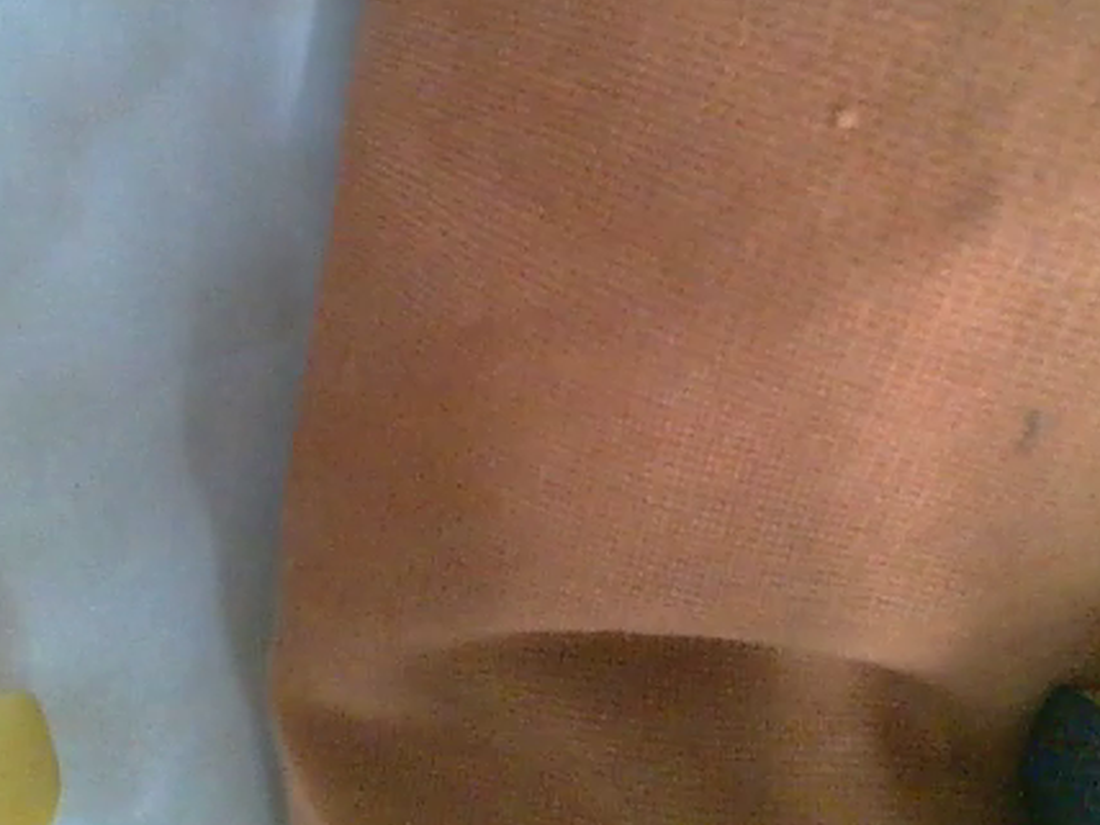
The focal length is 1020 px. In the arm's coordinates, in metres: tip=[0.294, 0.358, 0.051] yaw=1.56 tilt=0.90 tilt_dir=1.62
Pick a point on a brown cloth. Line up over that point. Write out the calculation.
Brown cloth: at (839, 343)
Spot straight below the gripper: (464, 695)
Error right in the image: about 0.014 m
Error up in the image: about 0.039 m
Image right, in the arm's axes = (cos(yaw), sin(yaw)) = (cos(1.56), sin(1.56)) = (0.011, 1.000)
Image up, in the arm's axes = (-sin(yaw), cos(yaw)) = (-1.000, 0.011)
Move = error right * image right + error up * image up = 0.014 * (0.011, 1.000) + 0.039 * (-1.000, 0.011) = (-0.039, 0.014) m
New position = tip + move = (0.294, 0.358) + (-0.039, 0.014) = (0.255, 0.372) m
Length of the move = sqrt((-0.039)^2 + 0.014^2) = 0.041 m
Already lined up (within 0.02 m)? 0.041 >= 0.02, so no
